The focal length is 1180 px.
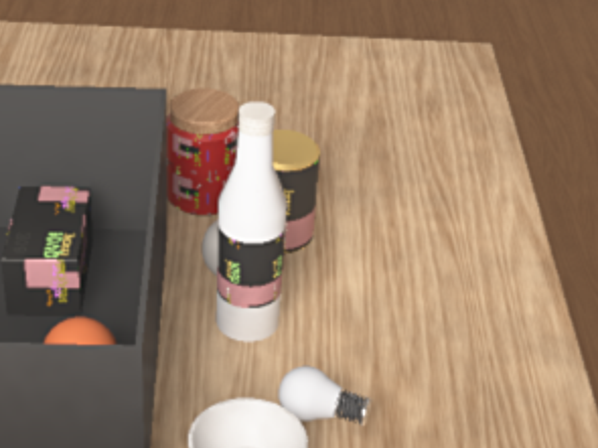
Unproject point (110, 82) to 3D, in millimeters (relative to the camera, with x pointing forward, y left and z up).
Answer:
(1493, 240, 180)

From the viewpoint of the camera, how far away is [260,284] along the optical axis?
42.04 inches

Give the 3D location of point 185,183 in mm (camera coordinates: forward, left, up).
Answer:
(1238, 120, 43)

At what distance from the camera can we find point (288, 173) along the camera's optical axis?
1156 mm

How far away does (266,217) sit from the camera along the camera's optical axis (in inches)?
40.44

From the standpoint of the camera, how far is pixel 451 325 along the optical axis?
3.750ft

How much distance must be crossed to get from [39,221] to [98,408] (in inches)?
12.07

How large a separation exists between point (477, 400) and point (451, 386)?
0.027 meters

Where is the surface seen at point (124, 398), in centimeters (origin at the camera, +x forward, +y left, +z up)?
(86.0, 12.8, -12.8)

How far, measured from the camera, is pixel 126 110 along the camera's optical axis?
1.148 m

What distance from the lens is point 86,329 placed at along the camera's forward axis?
100.0 centimetres

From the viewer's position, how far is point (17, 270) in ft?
3.534

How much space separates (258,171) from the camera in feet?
3.321

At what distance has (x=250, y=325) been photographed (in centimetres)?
109.4
